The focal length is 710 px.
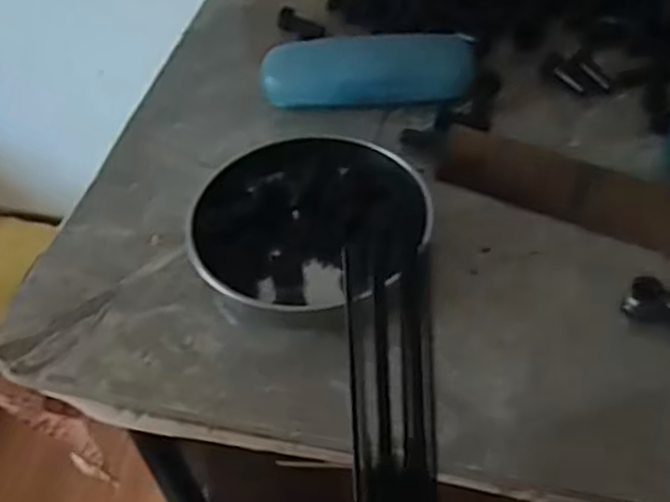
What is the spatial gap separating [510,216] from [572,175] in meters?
0.045

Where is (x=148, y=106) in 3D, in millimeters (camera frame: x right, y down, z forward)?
(-141, -109, 539)

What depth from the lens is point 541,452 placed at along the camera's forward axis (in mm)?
345

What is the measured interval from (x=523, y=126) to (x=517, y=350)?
0.192 m

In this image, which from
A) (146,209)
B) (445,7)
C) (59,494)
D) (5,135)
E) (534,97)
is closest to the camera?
(146,209)

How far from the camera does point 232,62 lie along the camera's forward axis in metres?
0.572

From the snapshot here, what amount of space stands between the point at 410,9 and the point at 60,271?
0.353 meters

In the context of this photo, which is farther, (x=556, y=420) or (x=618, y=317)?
(x=618, y=317)

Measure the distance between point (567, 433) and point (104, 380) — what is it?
0.793 feet

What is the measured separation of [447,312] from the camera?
0.399 meters

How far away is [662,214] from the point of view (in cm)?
42.1

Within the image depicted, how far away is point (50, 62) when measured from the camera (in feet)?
5.842

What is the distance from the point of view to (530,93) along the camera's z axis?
525mm

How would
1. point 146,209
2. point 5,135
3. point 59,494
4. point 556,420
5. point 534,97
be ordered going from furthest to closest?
point 5,135
point 59,494
point 534,97
point 146,209
point 556,420

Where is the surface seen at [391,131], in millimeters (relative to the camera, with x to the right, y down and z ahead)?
(40, -84, 503)

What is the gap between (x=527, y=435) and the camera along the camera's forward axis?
351 mm

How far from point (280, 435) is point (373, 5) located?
393 millimetres

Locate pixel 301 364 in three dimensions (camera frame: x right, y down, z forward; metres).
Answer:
(-0.018, 0.061, 0.384)

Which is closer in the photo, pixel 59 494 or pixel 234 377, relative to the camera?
pixel 234 377

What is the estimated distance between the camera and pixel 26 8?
1.724m

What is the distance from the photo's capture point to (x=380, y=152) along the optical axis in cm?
45.6

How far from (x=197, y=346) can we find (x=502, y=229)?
0.198 metres
